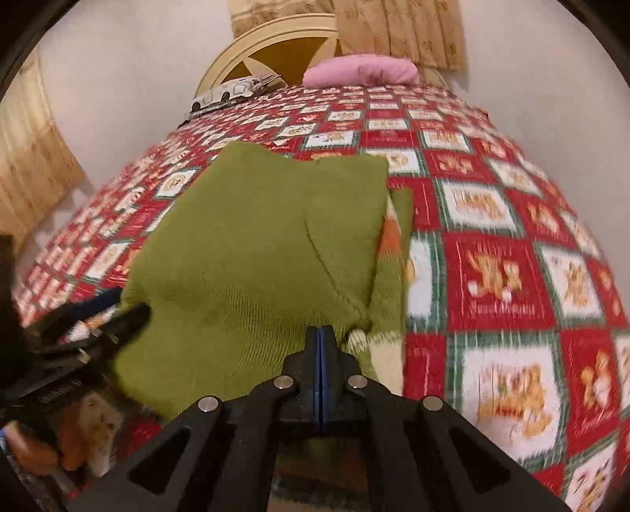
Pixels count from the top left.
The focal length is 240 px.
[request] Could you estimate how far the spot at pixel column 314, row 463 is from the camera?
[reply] 0.084 meters
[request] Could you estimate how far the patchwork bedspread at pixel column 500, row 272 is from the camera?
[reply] 0.140 meters
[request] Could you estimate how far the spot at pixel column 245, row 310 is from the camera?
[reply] 0.135 meters
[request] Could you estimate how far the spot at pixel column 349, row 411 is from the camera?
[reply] 0.065 meters
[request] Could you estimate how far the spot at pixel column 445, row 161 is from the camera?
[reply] 0.259 meters
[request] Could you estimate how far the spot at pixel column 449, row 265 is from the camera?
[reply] 0.152 meters
